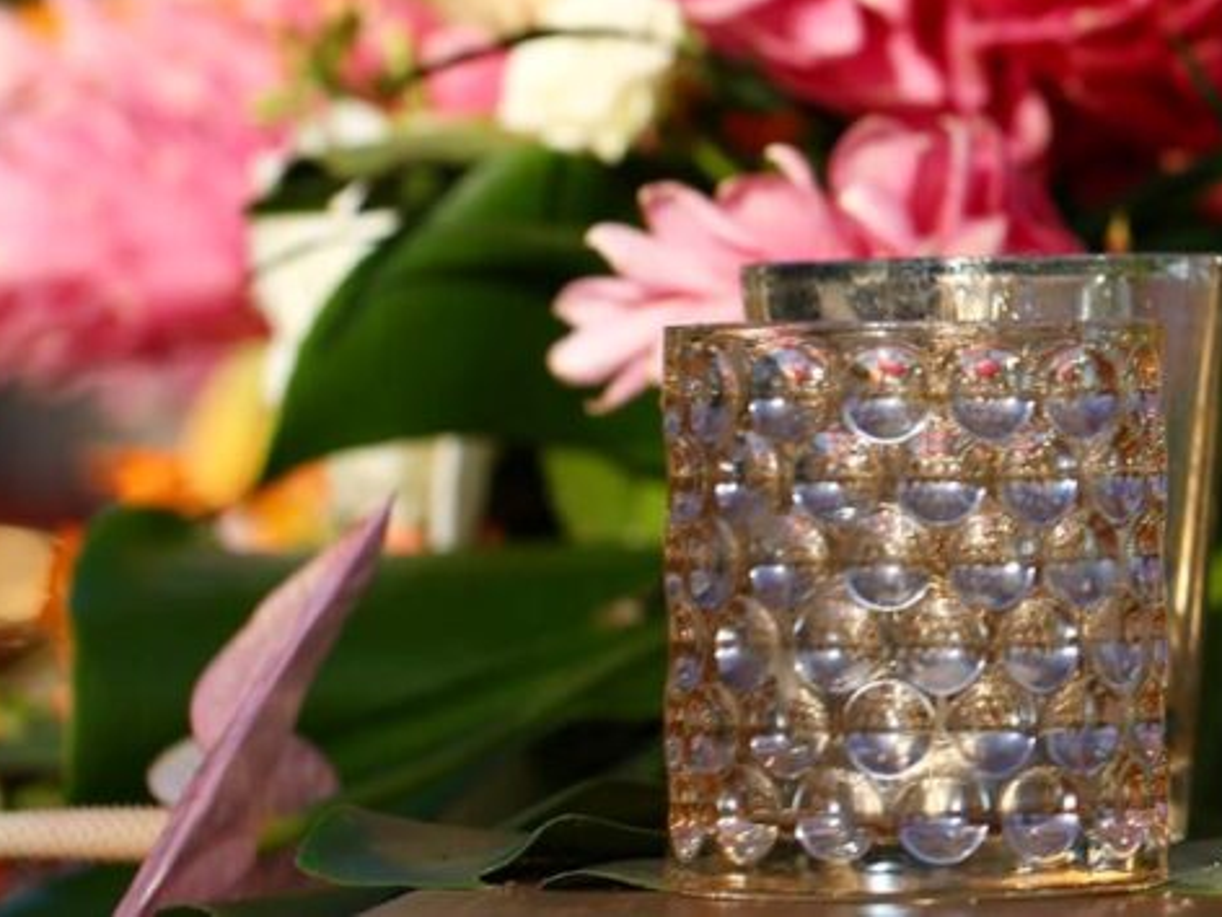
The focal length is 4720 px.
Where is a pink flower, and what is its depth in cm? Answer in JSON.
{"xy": [803, 221], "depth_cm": 82.6}
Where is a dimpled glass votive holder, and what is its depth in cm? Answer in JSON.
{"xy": [917, 607], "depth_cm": 67.0}
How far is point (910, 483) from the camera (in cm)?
67.1
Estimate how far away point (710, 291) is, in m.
0.82
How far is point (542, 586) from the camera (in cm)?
89.7
